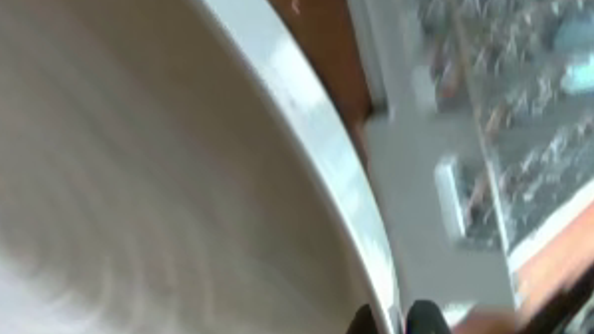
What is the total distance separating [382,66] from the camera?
0.444 m

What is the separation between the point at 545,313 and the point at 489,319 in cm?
9.8

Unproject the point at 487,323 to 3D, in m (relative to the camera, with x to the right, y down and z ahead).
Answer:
(0.169, 0.138, 0.564)

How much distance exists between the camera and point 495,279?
428 mm

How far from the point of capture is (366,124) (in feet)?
1.552

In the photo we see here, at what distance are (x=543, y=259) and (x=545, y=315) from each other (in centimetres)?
5.5

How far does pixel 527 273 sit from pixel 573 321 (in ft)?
0.323

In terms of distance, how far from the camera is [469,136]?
408 mm

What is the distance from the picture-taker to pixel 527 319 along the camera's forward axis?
1.987 feet

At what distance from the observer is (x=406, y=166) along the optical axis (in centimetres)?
45.3

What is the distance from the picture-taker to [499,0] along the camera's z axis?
1.853 ft

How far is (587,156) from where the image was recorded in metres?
0.626

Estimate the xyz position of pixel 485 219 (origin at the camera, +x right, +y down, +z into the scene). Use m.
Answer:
(0.126, 0.035, 0.421)

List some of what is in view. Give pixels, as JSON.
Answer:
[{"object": "plate", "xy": [28, 106]}]
